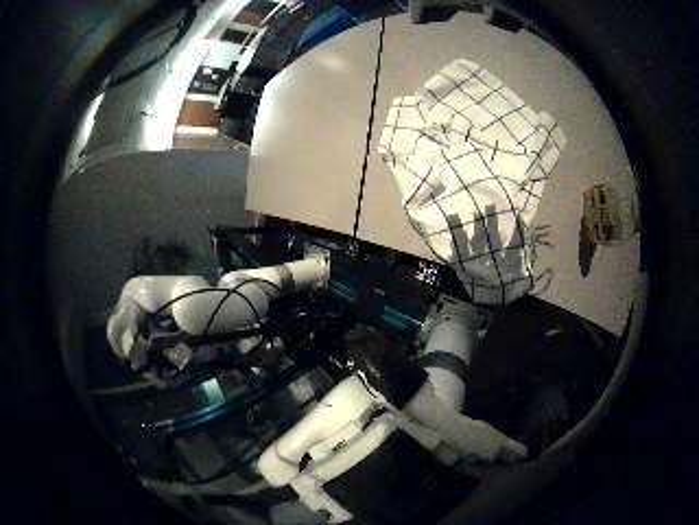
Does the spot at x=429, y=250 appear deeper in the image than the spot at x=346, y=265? no
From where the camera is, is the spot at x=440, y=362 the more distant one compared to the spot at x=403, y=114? no
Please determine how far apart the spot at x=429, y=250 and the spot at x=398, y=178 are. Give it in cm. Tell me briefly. About 15.6 centimeters apart.
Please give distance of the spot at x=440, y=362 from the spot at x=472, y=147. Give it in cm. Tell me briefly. About 35.9 centimeters apart.
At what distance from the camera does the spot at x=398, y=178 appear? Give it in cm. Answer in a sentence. The depth is 30.5 centimeters.
